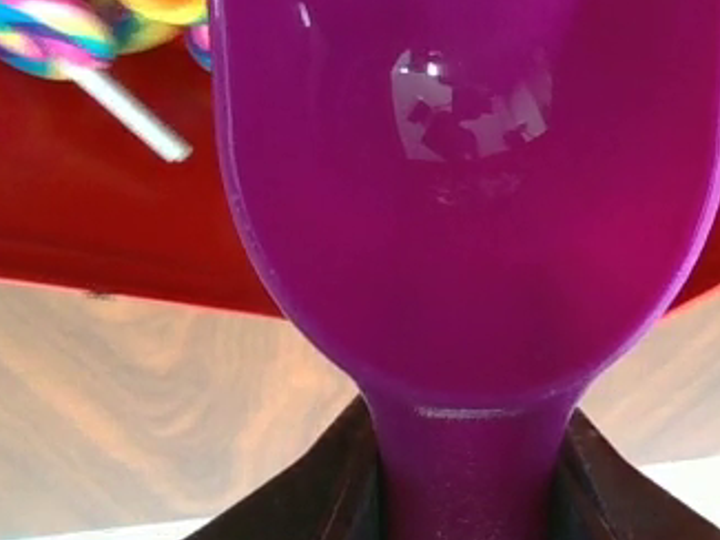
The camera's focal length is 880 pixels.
### How far apart, point to point, are point (417, 501) and point (178, 410)?
[A] 29 cm
[B] 18 cm
A

### What is the distance between the camera and point (14, 348)?
[A] 48 cm
[B] 30 cm
[C] 12 cm
[D] 19 cm
B

### Please tell me the depth of point (698, 408) as seen from the camera.
[A] 50 cm
[B] 33 cm
A

### Depth reading at point (125, 102)?
[A] 15 cm
[B] 25 cm
A

### I want to know how far point (178, 410) is from the camera.
[A] 38 cm
[B] 83 cm
[C] 8 cm
[D] 18 cm
A

